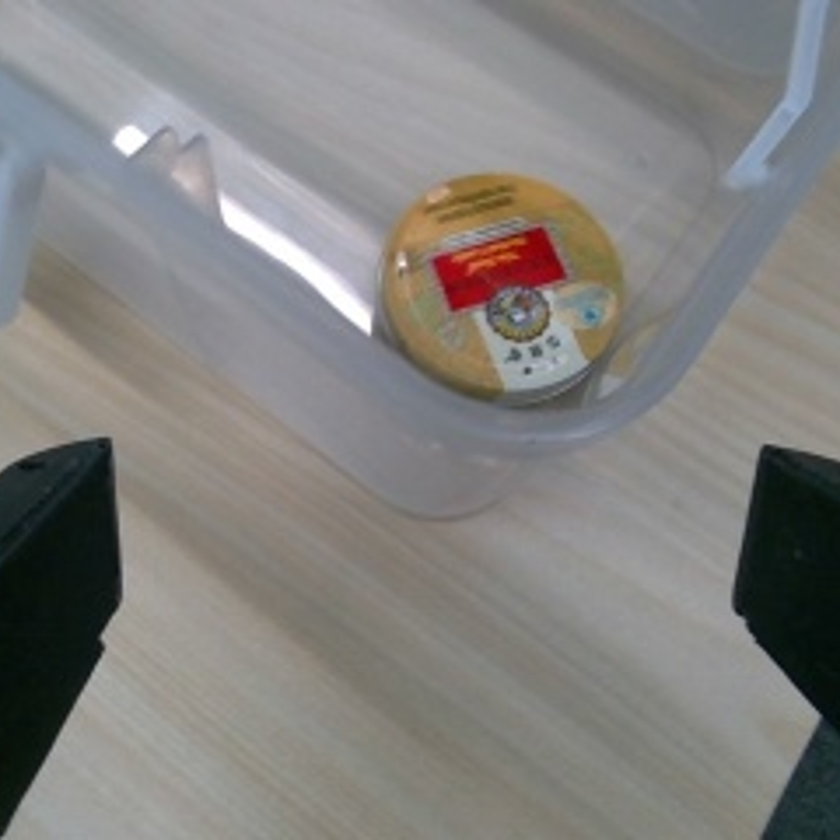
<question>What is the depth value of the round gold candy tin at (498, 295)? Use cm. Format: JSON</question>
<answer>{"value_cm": 20.9}</answer>
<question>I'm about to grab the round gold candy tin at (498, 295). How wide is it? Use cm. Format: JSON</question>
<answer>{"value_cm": 6.6}</answer>
